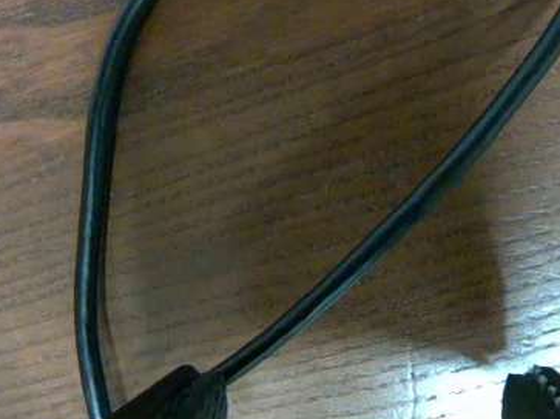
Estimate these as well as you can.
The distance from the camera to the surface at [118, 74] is eleven centimetres.
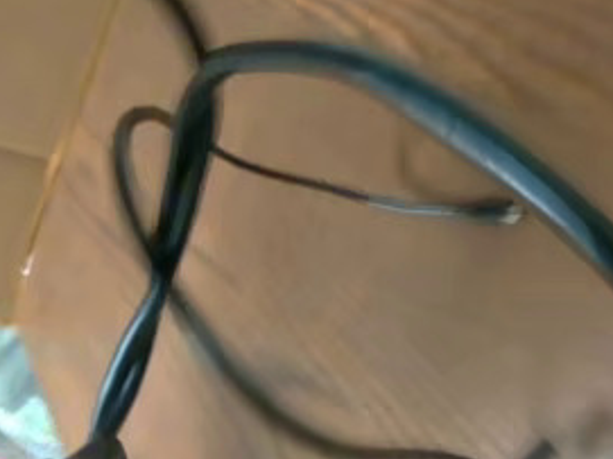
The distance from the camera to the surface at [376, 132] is forty-two centimetres.
